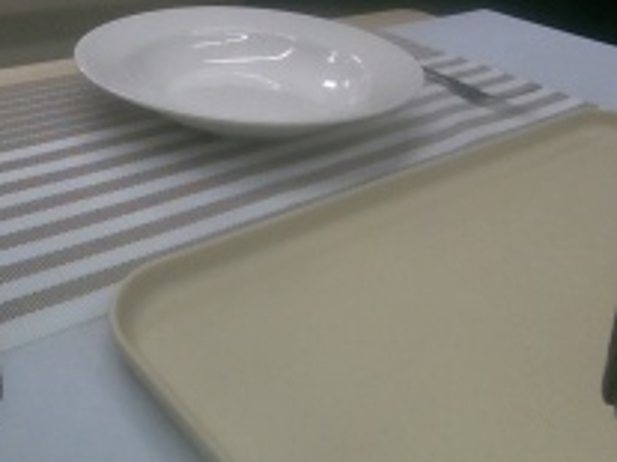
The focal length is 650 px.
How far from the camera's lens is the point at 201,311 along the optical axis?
240 mm

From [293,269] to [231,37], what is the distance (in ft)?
0.837

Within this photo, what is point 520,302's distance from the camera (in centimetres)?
27.3

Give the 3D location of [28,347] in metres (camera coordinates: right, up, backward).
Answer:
(-0.098, -0.041, -0.216)

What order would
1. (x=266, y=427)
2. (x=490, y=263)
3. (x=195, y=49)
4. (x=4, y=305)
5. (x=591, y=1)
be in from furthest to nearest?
(x=591, y=1)
(x=195, y=49)
(x=490, y=263)
(x=4, y=305)
(x=266, y=427)

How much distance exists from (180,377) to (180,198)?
12.2cm

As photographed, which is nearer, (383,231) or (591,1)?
(383,231)

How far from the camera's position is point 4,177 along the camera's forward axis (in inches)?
12.17

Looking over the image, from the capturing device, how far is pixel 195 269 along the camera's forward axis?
255 millimetres

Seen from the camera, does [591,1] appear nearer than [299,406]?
No

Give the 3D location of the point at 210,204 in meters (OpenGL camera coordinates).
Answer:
(-0.048, 0.013, -0.311)

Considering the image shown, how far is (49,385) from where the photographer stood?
20.3 cm

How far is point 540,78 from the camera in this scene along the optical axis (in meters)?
0.534

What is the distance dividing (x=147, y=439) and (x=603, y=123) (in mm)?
372

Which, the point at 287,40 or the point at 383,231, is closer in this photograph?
the point at 383,231

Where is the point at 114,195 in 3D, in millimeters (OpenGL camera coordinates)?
(-95, 17, -307)

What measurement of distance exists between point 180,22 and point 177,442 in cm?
34.4

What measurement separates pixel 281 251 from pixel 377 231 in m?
0.050

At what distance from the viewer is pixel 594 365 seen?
247mm

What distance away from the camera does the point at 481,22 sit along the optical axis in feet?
2.193

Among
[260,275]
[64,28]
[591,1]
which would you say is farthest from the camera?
[64,28]

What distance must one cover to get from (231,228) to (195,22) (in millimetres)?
228

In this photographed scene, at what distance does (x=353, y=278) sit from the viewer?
27.0cm
